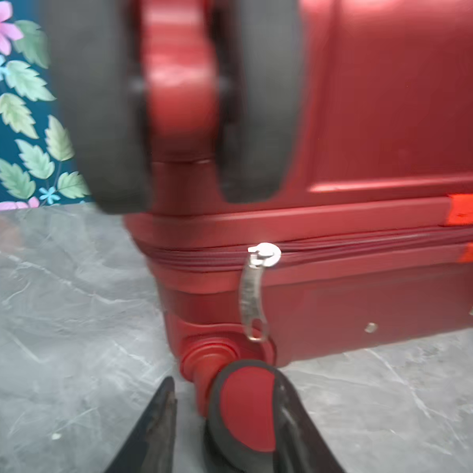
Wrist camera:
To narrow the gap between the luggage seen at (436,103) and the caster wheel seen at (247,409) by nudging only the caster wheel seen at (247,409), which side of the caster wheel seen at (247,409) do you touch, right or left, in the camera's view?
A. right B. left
B
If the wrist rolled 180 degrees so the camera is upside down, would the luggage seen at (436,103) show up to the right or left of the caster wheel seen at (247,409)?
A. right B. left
B
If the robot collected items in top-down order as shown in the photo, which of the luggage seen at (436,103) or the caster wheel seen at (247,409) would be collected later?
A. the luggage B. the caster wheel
B
